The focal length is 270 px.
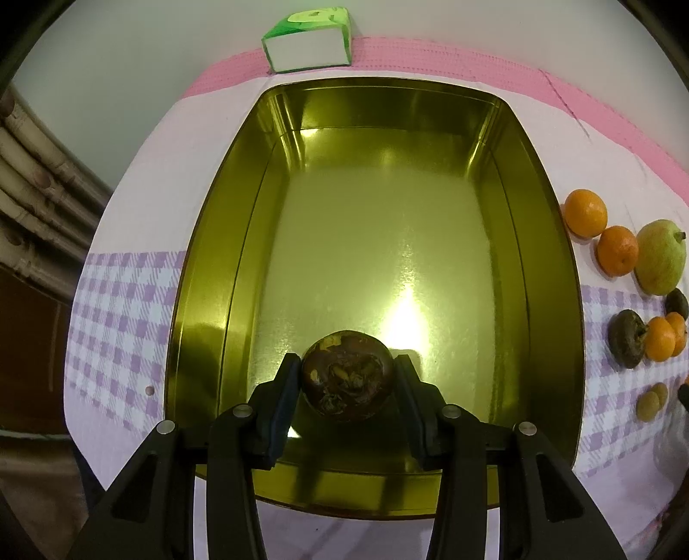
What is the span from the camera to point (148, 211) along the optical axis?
179 millimetres

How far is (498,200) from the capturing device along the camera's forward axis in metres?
0.150

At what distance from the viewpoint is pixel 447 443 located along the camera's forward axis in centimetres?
6.5

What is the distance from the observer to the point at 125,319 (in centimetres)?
14.9

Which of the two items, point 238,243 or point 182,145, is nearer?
point 238,243

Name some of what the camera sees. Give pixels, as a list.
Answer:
- green carton (308, 41)
- gold tin box (206, 275)

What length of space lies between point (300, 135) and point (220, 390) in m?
0.185

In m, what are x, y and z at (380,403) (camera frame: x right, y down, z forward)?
(0.015, 0.047, 0.105)

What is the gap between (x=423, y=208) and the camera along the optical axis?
0.152m

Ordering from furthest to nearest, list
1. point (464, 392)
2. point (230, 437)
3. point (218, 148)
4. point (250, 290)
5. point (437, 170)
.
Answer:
point (218, 148) → point (437, 170) → point (250, 290) → point (464, 392) → point (230, 437)

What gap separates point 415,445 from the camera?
0.071m

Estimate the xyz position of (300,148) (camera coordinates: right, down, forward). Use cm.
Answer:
(-3.3, -10.7, 17.6)

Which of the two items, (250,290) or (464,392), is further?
(250,290)

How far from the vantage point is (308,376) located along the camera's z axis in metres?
0.106

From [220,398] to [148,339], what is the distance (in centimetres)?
8.0

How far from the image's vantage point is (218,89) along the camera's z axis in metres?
0.239

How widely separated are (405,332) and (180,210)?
186mm

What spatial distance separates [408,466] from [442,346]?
6.5cm
